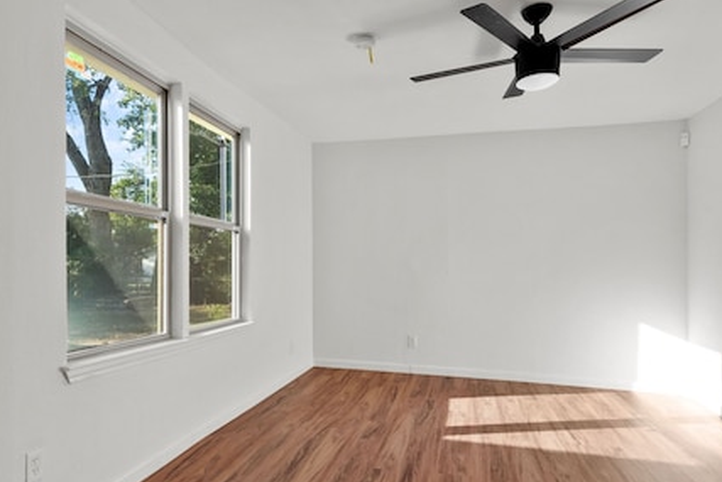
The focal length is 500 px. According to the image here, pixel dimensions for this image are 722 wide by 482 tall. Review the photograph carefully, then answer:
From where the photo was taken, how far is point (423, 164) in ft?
17.8

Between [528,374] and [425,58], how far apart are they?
327cm

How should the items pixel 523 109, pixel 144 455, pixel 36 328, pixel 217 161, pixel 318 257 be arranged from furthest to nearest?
pixel 318 257
pixel 523 109
pixel 217 161
pixel 144 455
pixel 36 328

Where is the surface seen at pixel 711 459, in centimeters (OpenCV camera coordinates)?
(205, 130, 309)

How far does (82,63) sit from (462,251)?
12.8 ft

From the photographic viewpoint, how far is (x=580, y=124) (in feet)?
16.5

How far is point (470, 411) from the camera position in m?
3.95

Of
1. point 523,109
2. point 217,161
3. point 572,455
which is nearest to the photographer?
point 572,455

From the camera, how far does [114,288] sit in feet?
8.08

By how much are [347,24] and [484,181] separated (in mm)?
2830

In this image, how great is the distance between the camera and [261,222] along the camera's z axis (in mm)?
4172

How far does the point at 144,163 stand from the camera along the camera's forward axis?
2.77m

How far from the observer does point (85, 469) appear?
2.04m

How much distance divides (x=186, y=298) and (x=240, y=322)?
0.94m

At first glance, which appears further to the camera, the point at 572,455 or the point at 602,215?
the point at 602,215

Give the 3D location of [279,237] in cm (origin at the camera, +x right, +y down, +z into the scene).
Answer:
(-76, -2, 457)

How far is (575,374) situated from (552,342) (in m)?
0.37

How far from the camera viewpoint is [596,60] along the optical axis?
9.25 feet

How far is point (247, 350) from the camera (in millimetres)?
3814

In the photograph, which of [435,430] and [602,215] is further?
[602,215]

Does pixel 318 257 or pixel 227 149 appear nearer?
pixel 227 149

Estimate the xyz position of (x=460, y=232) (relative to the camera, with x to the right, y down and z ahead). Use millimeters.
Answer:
(1000, -69, 5308)

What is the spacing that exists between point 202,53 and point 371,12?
1.13m
